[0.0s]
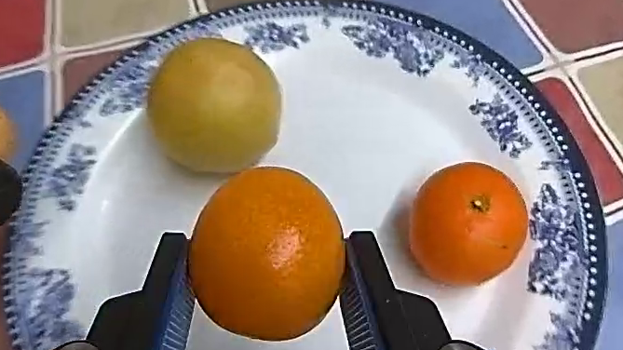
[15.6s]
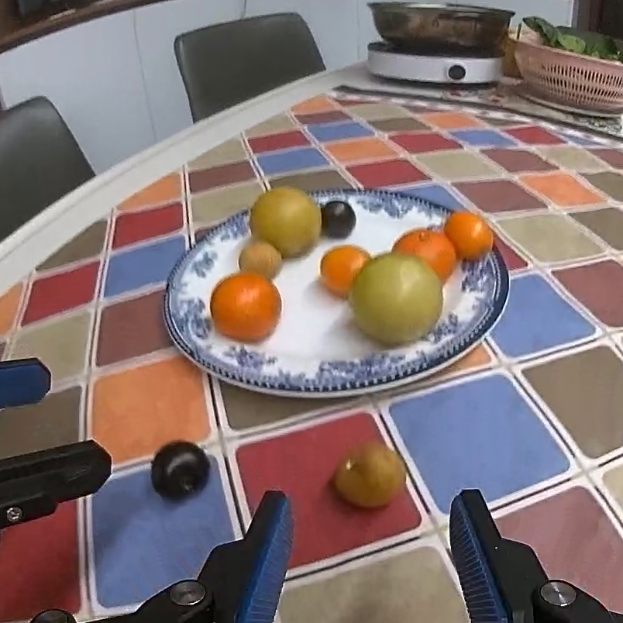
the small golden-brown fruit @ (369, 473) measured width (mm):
29
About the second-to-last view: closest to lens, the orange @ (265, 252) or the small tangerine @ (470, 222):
orange
